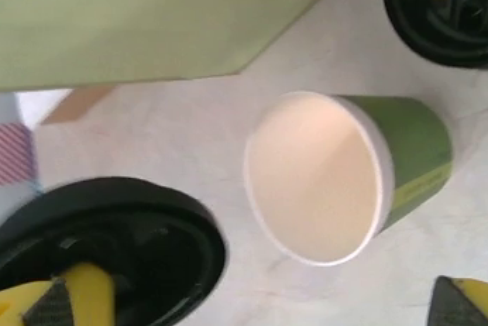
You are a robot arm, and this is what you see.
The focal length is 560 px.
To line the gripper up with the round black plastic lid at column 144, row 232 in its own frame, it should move 3 cm to the left and 5 cm down.
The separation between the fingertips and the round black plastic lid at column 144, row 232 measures 9 cm.
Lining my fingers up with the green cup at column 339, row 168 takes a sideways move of 5 cm to the right.
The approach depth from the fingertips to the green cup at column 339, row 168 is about 17 cm.
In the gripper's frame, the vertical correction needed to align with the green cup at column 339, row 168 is 8 cm down.
